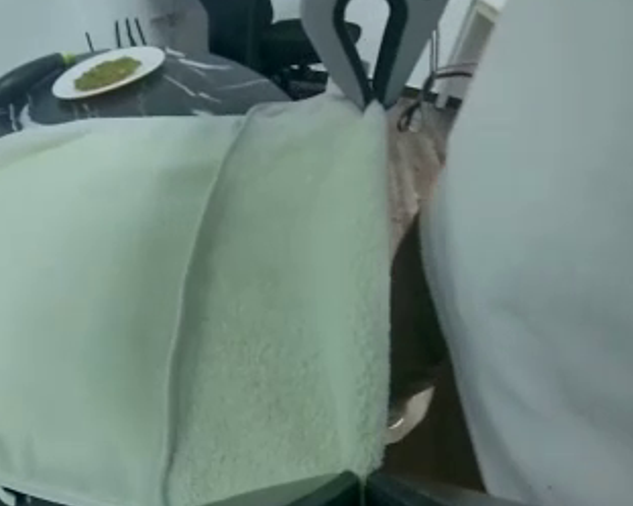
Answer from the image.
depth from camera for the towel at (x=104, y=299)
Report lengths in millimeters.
The towel at (x=104, y=299) is at a depth of 167 mm.
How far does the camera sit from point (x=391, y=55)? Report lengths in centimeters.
Point (x=391, y=55) has a depth from the camera of 20.7 cm.
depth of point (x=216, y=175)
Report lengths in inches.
Point (x=216, y=175) has a depth from the camera of 8.8 in.
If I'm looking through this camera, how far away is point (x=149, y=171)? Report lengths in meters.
The distance from the camera to point (x=149, y=171) is 0.249 m.
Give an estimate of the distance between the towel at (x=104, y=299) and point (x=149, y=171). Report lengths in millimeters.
The distance separating the towel at (x=104, y=299) and point (x=149, y=171) is roughly 125 mm.
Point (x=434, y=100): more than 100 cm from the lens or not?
Yes
